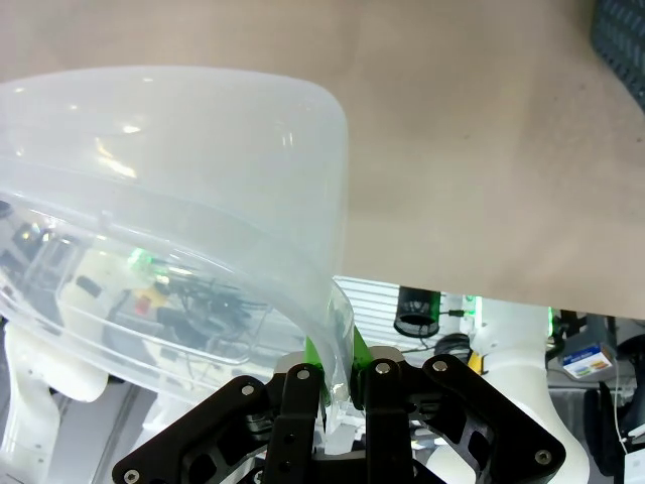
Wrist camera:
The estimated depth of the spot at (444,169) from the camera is 31 cm.
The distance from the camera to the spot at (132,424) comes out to 330 cm.
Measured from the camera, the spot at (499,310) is 54 cm away.
